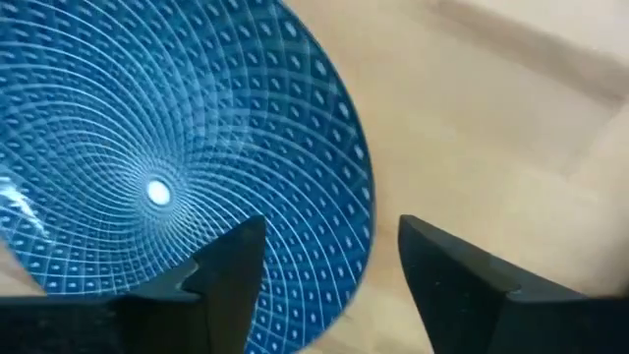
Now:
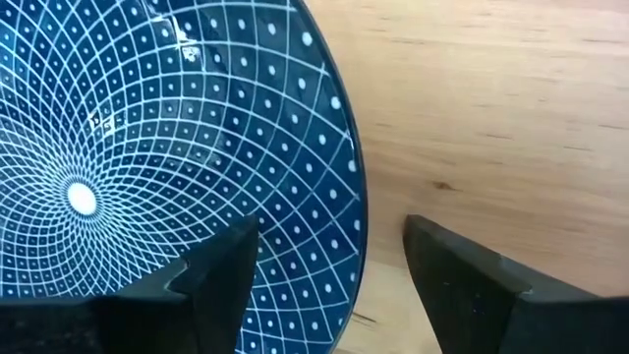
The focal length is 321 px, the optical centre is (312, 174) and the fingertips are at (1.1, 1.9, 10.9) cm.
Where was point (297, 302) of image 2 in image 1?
[303, 297]
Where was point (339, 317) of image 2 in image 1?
[332, 314]
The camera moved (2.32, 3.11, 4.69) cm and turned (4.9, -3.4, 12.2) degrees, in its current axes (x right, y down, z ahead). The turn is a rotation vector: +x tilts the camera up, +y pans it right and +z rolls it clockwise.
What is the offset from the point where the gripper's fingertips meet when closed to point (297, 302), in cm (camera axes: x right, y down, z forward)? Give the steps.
In image 1: (303, 297)
Lens distortion: small
With the camera's turn undone = (303, 297) rotated by (-4.9, 3.4, -12.2) degrees = (352, 327)
Shift in x = 352 - 297 = 55 px
Pixels from centre = 352 - 312 = 40 px
Depth = (focal length * move right - pixels from centre * move ahead) / shift = (321 * 2.32 - 40 * 4.69) / 55 = (744.72 - 187.6) / 55 = 557.12 / 55 = 10.1 cm
Right of the camera = (x - centre x) * depth / focal length = (297 - 312) * 10.1 / 321 = -0.5 cm
Down from the camera = (y - centre y) * depth / focal length = (302 - 174) * 10.1 / 321 = 4.0 cm
From the fingertips = (right, down, depth) - fingertips = (-0.5, 4.0, 10.1) - (1.1, 1.9, 10.9) = (-1.6, 2.1, -0.8) cm
Is that point where the fingertips would close? maybe
